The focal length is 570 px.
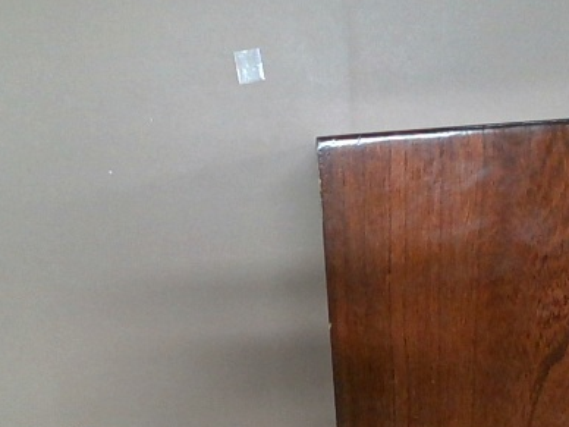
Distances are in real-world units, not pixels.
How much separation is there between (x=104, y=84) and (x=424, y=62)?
0.299 meters

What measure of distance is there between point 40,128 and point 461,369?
1.441 feet

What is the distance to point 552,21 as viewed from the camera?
51.5cm

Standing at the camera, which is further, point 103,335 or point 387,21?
point 103,335

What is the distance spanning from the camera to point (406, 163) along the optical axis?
13.20 inches

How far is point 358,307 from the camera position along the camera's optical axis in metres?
0.347

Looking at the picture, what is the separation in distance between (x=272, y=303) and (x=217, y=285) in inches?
2.21

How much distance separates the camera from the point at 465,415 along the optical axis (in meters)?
0.349

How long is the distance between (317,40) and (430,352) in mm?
312

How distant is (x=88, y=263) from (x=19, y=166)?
11.4cm

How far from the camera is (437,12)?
52.1 centimetres

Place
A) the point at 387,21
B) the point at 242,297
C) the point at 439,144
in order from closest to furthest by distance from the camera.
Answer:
the point at 439,144 < the point at 387,21 < the point at 242,297

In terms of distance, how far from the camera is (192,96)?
54.1cm

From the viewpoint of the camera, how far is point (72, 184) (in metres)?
0.557

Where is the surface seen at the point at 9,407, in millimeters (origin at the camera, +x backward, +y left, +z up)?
(-587, 286, -202)

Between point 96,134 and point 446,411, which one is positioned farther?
point 96,134

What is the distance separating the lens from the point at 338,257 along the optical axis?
345mm

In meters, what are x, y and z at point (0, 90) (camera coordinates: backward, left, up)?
(-0.552, 0.270, 0.117)

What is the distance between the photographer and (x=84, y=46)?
0.542m

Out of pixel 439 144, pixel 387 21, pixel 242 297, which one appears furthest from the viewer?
pixel 242 297

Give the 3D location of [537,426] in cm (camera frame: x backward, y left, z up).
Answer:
(-34.6, -15.9, -13.4)

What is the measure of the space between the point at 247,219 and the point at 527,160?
28.7 cm
